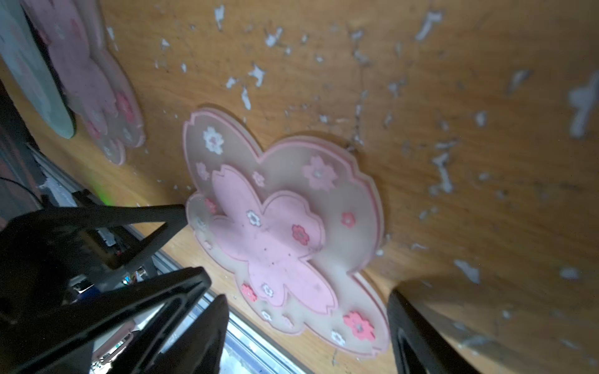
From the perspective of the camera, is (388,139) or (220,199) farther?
(220,199)

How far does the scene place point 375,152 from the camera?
2.80 inches

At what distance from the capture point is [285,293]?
0.135 metres

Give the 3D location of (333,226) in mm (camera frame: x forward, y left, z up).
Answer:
(93, -15, -17)

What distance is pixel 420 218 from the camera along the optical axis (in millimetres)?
72

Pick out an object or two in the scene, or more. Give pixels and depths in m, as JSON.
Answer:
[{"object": "coaster", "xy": [284, 233], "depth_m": 0.112}]

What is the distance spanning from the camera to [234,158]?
0.110 meters

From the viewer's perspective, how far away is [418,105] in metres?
0.060

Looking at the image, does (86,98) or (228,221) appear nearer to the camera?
(228,221)

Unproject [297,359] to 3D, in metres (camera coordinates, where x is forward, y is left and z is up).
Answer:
(0.166, 0.002, -0.128)

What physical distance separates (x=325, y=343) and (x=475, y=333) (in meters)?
0.086

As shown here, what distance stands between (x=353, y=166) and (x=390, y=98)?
0.024m

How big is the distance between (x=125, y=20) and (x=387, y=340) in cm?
20.7

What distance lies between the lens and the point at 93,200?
0.303 metres

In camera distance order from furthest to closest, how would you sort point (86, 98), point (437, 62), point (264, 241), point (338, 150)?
point (86, 98)
point (264, 241)
point (338, 150)
point (437, 62)

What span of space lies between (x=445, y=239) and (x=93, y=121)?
0.891 ft

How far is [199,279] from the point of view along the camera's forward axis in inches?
5.09

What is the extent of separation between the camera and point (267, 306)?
0.508 feet
